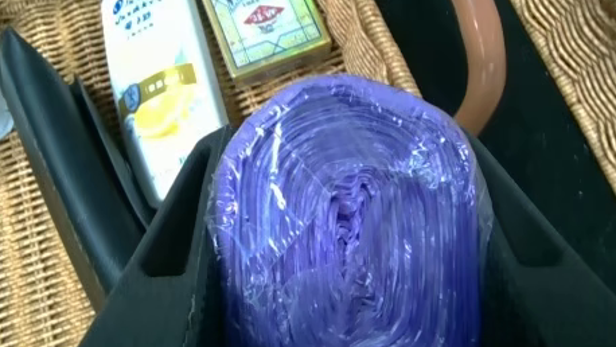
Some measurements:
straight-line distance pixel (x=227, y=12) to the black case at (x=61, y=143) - 125 mm.
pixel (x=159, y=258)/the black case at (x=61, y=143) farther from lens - The black case at (x=61, y=143).
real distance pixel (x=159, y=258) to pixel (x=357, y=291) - 37 mm.
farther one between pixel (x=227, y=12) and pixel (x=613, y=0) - Pixel (x=227, y=12).
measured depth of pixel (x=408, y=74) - 202 mm.
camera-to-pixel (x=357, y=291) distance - 75 mm.
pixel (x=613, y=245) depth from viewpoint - 249 mm.
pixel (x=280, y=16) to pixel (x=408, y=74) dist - 99 mm.
